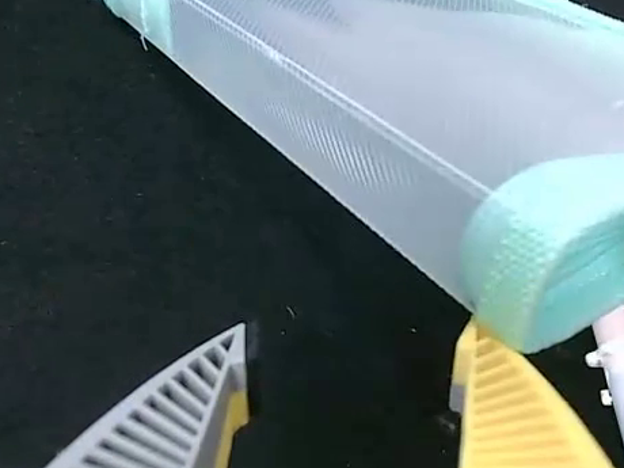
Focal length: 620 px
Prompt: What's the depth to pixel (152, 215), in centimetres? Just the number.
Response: 20.9

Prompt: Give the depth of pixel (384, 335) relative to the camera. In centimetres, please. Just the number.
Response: 20.4

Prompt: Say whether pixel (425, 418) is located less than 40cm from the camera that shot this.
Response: yes

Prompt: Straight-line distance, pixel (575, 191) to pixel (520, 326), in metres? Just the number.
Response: 0.026

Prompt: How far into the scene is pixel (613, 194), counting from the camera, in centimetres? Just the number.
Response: 10.7

